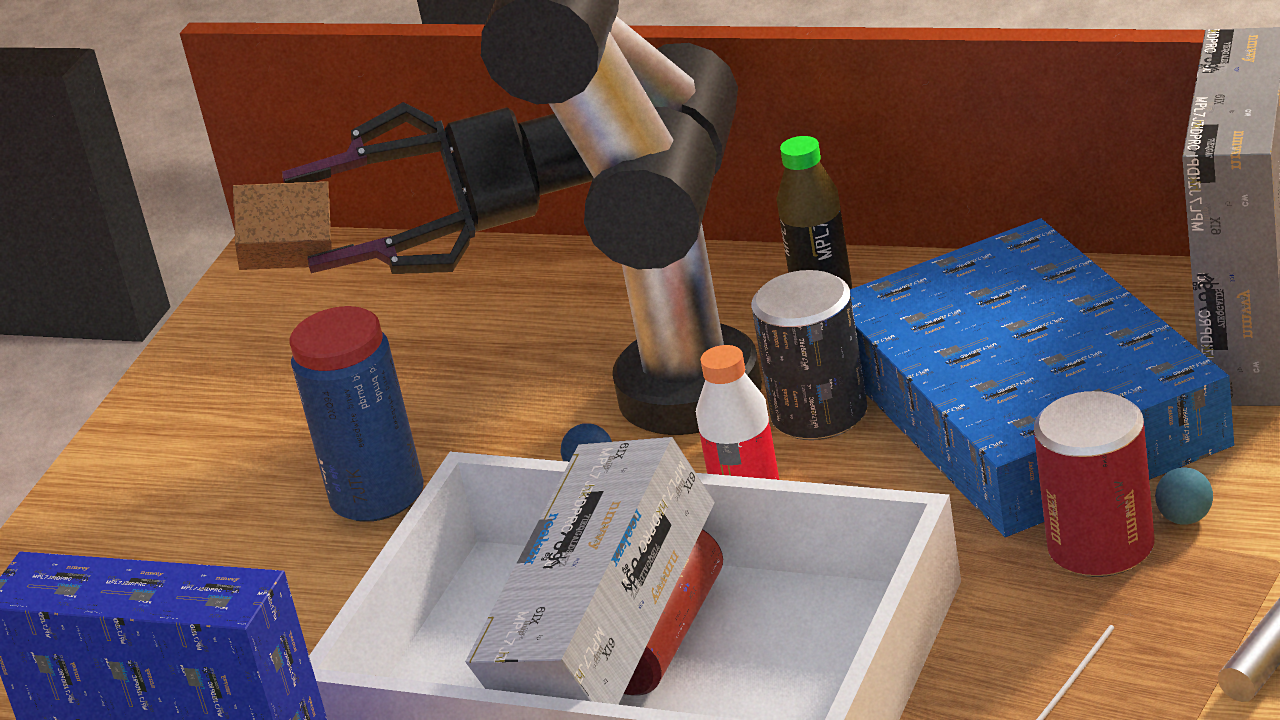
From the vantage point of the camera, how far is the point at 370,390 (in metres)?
2.224

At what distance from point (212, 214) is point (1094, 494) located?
2.327 m

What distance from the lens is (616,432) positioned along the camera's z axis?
2.333m

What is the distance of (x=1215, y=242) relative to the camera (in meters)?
2.151

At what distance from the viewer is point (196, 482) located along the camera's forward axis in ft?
7.783

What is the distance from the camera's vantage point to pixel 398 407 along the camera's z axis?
2.254 meters

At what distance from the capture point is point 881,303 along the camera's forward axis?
7.562 feet

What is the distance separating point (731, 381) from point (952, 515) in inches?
7.53

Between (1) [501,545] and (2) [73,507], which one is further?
(2) [73,507]

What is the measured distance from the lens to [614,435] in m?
2.330

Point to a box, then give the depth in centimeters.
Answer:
(594, 573), 197.7 centimeters

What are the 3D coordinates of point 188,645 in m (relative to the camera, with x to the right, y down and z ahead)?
(-0.266, 0.168, 1.786)

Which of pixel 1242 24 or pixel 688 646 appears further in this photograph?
pixel 1242 24

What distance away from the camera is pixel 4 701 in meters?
2.176

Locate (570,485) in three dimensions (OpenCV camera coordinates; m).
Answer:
(-0.047, 0.085, 2.062)

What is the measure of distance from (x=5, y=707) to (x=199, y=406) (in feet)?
1.233

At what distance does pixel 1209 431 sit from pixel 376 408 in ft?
1.988

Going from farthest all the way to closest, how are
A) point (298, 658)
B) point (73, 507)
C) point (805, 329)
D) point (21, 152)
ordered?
point (21, 152) > point (73, 507) > point (805, 329) > point (298, 658)
